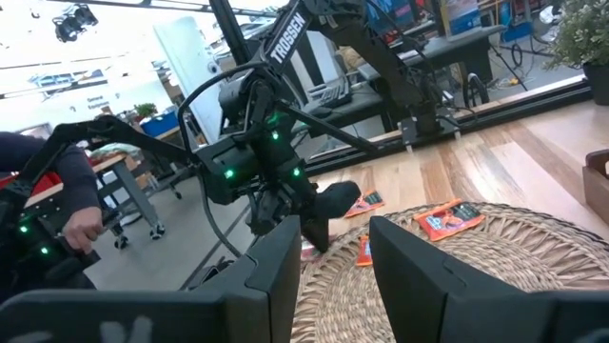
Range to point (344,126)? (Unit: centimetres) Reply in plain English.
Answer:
From the lens, point (344,126) is about 111.0 cm away.
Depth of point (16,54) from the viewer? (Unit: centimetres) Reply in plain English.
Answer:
Relative to the camera, point (16,54) sits at a depth of 352.7 cm.
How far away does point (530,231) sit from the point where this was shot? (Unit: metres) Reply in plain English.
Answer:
Along the camera's viewing axis, point (530,231) is 0.358 m out.
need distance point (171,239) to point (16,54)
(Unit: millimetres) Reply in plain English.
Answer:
A straight line from point (171,239) to point (16,54) would be 2853 mm long.
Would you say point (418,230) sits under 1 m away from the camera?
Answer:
Yes.
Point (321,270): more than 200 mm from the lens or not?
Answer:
Yes.
